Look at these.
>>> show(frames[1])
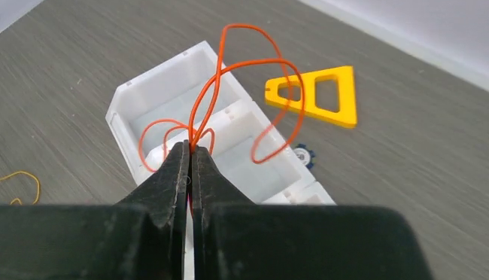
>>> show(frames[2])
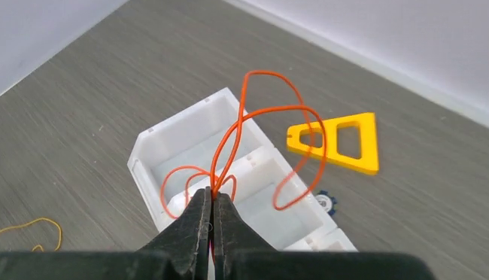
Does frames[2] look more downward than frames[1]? No
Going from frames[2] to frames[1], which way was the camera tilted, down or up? Down
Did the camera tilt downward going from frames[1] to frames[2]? No
